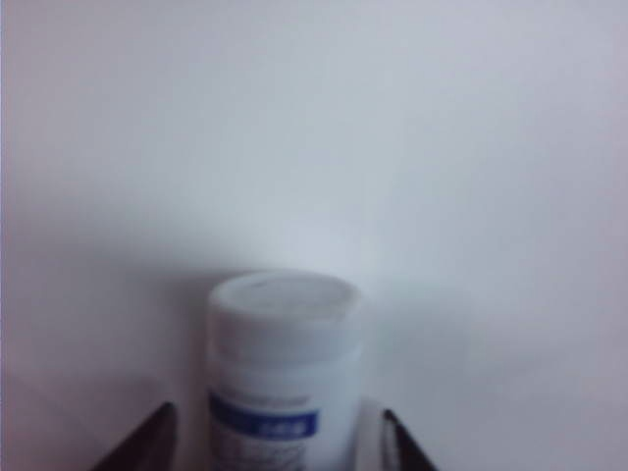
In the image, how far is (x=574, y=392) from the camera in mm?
108

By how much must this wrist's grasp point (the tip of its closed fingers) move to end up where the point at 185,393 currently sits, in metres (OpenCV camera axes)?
(-0.028, 0.007, 0.029)

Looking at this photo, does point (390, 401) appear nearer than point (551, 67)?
No

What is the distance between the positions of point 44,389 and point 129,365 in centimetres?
2.9

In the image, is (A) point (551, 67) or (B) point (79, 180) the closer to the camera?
(A) point (551, 67)

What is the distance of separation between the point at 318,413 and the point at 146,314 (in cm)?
5.8

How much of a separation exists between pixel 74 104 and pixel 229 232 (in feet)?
0.16

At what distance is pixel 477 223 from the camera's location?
10.3 centimetres

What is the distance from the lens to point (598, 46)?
92mm

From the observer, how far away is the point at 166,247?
116 millimetres

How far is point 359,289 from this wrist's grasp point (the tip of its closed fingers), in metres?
0.03

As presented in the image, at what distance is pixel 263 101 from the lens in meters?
0.10

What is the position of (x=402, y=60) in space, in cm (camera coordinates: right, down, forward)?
(1.8, -3.8, 9.8)

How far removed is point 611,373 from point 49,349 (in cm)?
14.8

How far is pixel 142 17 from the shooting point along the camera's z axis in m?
0.10

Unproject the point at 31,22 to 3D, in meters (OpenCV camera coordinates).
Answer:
(-0.070, -0.052, 0.108)

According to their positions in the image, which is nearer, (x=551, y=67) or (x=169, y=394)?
(x=551, y=67)

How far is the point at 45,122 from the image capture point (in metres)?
0.11

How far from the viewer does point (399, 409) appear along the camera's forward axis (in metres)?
0.12

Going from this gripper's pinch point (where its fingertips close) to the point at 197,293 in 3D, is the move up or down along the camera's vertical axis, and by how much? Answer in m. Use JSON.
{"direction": "up", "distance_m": 0.021}

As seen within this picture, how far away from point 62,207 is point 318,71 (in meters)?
0.08

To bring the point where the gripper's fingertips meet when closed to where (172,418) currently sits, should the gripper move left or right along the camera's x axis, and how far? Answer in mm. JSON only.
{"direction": "left", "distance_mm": 23}

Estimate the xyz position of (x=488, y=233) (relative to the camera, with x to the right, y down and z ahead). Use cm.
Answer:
(3.9, 0.0, 10.3)

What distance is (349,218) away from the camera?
107 millimetres

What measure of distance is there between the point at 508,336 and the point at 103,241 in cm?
10.5
